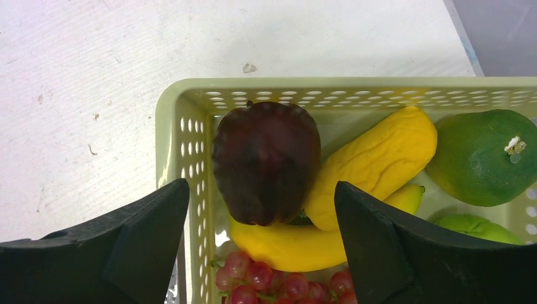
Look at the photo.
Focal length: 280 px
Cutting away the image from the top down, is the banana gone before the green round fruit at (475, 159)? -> no
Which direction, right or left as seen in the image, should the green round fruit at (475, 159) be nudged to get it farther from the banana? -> right
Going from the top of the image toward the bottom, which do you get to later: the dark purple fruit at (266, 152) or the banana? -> the banana
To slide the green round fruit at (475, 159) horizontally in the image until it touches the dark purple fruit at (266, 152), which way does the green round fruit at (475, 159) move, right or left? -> left
